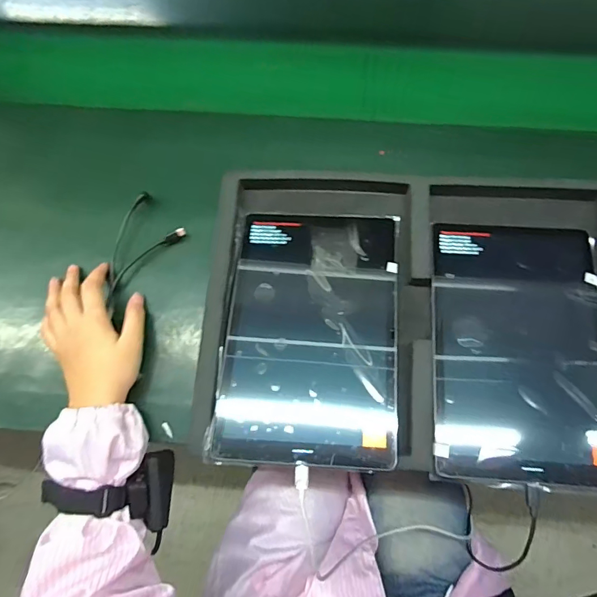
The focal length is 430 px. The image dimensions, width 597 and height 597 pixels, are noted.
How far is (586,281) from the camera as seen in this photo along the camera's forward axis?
423 millimetres

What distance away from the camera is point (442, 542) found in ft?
1.729

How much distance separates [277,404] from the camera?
0.410 meters

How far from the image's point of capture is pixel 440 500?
55.7 cm

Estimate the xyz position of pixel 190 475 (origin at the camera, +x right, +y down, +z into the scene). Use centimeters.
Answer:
(-26.2, 43.4, 109.7)

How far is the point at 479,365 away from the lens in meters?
0.401

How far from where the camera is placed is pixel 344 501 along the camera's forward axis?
1.955 ft

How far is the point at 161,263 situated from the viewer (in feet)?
1.675

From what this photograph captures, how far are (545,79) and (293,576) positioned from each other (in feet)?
4.014

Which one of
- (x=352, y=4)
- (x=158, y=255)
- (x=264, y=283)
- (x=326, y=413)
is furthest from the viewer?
(x=352, y=4)

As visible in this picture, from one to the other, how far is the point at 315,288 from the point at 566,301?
0.252 metres

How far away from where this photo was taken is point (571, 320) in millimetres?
407

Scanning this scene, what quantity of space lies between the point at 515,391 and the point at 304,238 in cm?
26.1

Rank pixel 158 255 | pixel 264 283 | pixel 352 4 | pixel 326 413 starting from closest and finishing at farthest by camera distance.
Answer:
pixel 326 413 → pixel 264 283 → pixel 158 255 → pixel 352 4

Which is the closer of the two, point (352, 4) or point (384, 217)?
point (384, 217)

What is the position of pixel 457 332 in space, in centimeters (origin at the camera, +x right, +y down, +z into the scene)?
(16.0, 3.4, 42.1)

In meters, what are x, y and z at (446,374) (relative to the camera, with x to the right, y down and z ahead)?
(0.142, 0.072, 0.405)

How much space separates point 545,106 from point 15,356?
4.162 feet

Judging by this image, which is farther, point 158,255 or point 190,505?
point 190,505

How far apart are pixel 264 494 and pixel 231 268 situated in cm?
31.2

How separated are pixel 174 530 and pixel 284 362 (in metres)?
0.864

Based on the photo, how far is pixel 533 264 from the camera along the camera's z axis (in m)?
0.440

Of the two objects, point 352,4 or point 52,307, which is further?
point 352,4
